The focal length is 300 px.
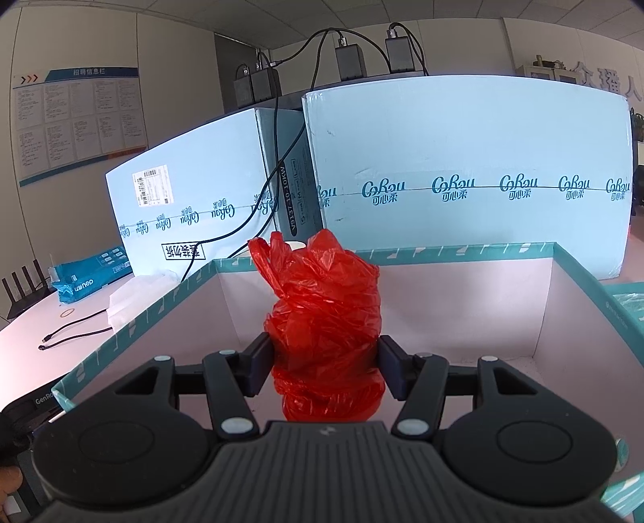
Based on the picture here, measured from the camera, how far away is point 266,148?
357 mm

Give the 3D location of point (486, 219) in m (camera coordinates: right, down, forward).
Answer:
(0.188, -0.056, 0.310)

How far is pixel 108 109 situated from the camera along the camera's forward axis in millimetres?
1459

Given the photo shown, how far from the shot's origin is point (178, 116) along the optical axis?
2.11 meters

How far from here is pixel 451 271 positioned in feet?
0.67

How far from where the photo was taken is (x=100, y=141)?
4.777 ft

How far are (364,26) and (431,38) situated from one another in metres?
0.84

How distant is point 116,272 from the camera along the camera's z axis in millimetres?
623

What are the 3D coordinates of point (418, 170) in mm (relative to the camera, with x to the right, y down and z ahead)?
(105, -109, 312)

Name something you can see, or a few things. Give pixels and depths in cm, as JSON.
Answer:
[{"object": "red plastic bag", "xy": [326, 322], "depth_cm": 11.7}, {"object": "teal-rimmed box", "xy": [463, 251], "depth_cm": 19.8}]

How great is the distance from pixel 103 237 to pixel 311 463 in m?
2.11

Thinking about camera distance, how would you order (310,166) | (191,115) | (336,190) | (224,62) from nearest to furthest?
1. (336,190)
2. (310,166)
3. (191,115)
4. (224,62)

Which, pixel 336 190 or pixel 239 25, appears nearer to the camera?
pixel 336 190

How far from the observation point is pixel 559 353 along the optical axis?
0.16 metres

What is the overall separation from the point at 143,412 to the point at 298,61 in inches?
167.20

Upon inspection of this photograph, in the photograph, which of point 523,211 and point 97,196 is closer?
point 523,211

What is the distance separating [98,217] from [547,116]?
2.15 m

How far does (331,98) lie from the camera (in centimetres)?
30.5
